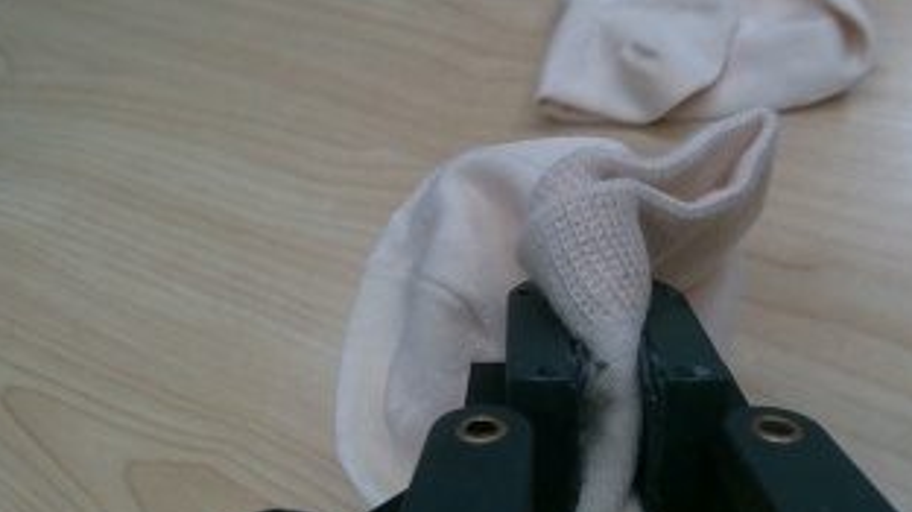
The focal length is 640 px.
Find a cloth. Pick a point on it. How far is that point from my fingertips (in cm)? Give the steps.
Where the fingertips would meet: pixel (589, 332), depth ≈ 11.2 cm
Cloth: pixel (688, 45), depth ≈ 21.4 cm
Forward = object depth - fingertip depth = 21.4 - 11.2 = 10.2 cm
Right of the fingertips ≈ 4.1 cm
Down from the fingertips ≈ -9.1 cm
Distance = sqrt(forward^2 + right^2 + down^2) = sqrt(10.2^2 + 4.1^2 + (-9.1)^2) = 14.3 cm
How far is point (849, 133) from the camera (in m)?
0.20
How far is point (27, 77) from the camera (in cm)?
30.6
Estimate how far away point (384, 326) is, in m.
0.18
